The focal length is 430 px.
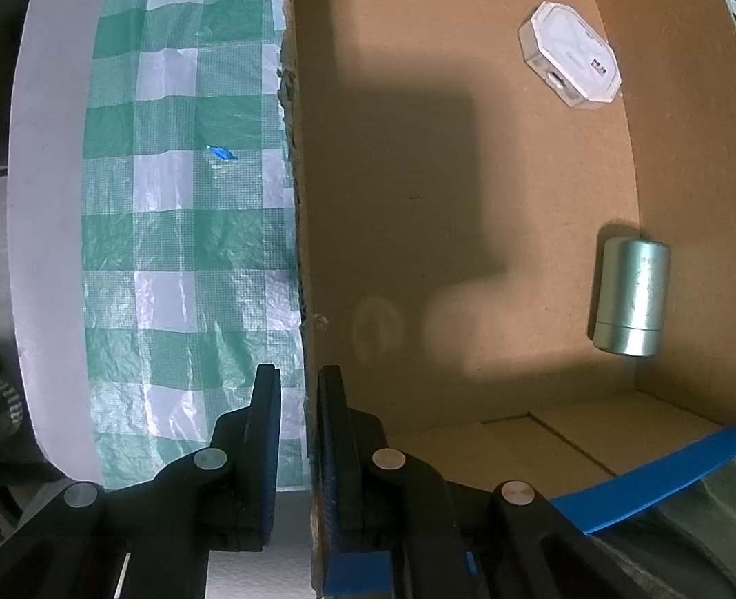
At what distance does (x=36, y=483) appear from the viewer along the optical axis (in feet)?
2.52

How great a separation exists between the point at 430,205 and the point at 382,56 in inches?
3.29

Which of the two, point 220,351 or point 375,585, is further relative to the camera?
point 220,351

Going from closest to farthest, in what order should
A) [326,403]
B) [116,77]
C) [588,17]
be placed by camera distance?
[326,403], [116,77], [588,17]

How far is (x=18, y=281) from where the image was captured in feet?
0.57

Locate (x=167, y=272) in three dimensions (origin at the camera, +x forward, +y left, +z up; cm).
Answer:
(18.9, 9.8, 1.2)

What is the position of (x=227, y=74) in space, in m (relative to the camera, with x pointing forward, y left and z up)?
(0.183, 0.068, 0.114)

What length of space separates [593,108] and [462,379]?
183 mm

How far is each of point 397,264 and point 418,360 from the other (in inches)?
1.99

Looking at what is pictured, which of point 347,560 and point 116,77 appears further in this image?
point 116,77

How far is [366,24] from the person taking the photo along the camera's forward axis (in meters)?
0.19

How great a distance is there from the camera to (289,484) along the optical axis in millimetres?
214

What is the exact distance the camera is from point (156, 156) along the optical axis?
0.596 feet

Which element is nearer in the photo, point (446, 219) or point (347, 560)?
point (347, 560)

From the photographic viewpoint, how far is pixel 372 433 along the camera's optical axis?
0.315 feet

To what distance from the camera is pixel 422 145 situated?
0.672 ft

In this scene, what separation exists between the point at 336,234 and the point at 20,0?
83.9 centimetres

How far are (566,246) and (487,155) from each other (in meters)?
0.07

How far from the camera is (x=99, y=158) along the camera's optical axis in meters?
0.18

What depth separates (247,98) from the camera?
0.613ft

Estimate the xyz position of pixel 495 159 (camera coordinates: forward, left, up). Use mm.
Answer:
(213, -71, 73)

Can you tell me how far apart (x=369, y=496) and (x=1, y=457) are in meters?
1.27

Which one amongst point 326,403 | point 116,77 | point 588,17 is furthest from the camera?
point 588,17
